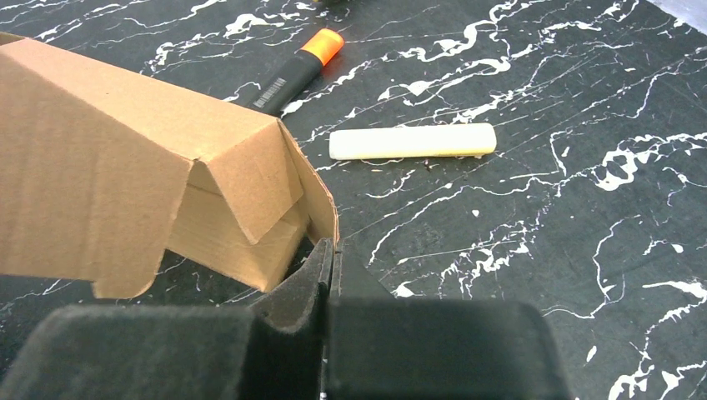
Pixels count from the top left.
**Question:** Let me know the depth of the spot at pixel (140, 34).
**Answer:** Looks like 35.2 cm.

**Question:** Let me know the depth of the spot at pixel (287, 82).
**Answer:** Looks like 29.2 cm.

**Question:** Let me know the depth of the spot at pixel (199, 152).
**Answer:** Looks like 13.2 cm.

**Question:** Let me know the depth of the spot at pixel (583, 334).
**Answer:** Looks like 20.5 cm.

